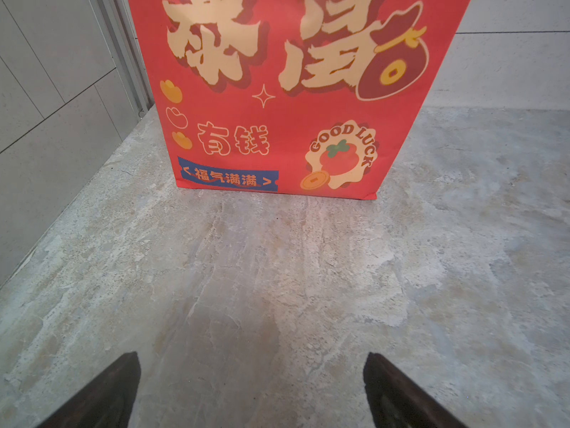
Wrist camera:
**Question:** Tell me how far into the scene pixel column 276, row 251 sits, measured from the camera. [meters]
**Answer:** About 0.206 meters

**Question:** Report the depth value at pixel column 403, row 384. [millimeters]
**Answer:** About 76 millimeters

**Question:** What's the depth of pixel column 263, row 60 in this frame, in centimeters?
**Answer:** About 16.3 centimeters

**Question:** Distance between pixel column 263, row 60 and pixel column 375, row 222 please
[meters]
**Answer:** About 0.158 meters

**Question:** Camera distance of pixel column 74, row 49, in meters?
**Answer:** About 0.267 meters

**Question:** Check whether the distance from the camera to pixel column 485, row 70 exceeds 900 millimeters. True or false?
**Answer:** False

